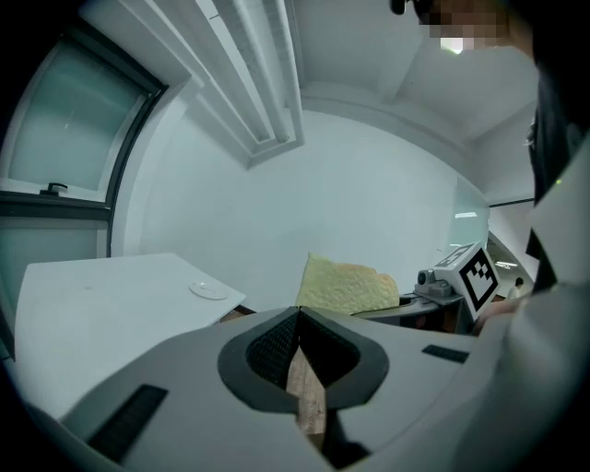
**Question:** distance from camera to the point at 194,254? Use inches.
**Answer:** Roughly 41.0in from the viewpoint.

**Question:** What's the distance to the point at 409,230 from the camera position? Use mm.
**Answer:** About 1163mm from the camera.

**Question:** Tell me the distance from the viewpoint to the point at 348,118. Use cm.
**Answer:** It's roughly 126.1cm from the lens.

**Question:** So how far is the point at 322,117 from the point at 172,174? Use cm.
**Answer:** Best guess: 156.7cm.

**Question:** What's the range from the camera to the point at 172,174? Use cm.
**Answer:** I'd estimate 65.4cm.

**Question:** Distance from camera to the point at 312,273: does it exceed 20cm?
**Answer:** No

